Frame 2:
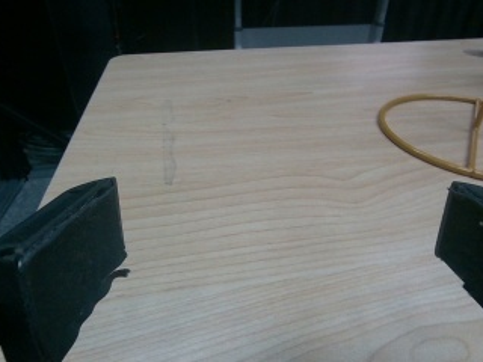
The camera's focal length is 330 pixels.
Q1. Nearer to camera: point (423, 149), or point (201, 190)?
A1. point (201, 190)

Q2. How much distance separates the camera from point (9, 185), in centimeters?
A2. 126.6

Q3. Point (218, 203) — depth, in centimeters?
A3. 21.1

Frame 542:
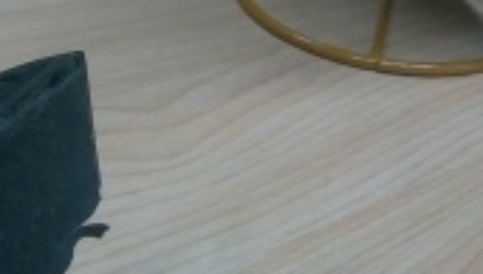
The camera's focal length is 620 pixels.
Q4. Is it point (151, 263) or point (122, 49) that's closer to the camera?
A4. point (151, 263)

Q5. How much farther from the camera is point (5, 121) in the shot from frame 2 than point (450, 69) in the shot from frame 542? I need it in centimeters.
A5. 95.6

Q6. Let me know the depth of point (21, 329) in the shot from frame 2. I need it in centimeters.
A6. 5.9

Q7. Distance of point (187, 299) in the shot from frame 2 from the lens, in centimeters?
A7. 15.3

